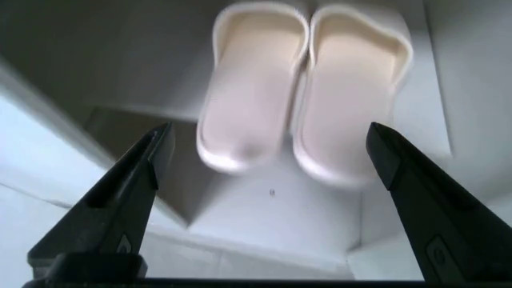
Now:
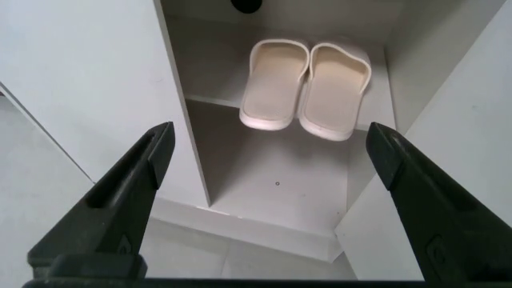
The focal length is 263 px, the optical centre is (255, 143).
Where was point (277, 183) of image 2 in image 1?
[271, 192]
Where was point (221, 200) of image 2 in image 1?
[199, 220]
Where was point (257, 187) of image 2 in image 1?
[245, 200]
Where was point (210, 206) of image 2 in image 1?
[186, 228]
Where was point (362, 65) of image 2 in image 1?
[397, 41]
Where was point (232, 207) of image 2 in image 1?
[214, 228]
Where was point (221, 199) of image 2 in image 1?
[199, 219]
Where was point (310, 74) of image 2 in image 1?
[311, 61]
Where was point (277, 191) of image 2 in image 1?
[272, 204]
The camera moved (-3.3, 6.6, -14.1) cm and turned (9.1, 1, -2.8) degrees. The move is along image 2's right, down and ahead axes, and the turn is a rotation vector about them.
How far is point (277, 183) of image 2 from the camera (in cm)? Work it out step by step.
Same point in image 1: (271, 192)
Lens distortion: small
Without the rotation = (271, 192) rotated by (-9.1, -1, 2.8) degrees = (263, 238)
Disparity in y = 238 − 183 = 55 px
Pixels from centre = 238 − 143 = 95 px
Depth = (focal length × move down − pixels from centre × move ahead) / disparity = (263 × 6.6 − 95 × (-14.1)) / 55 = (1735.8 − (-1339.5)) / 55 = 3075.3 / 55 = 55.9 cm
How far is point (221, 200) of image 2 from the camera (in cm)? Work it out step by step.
Same point in image 1: (199, 220)
Lens distortion: small
Without the rotation = (199, 220) rotated by (-9.1, -1, 2.8) degrees = (186, 265)
Disparity in y = 265 − 200 = 65 px
Pixels from centre = 265 − 143 = 122 px
Depth = (focal length × move down − pixels from centre × move ahead) / disparity = (263 × 6.6 − 122 × (-14.1)) / 65 = (1735.8 − (-1720.2)) / 65 = 3456 / 65 = 53.2 cm
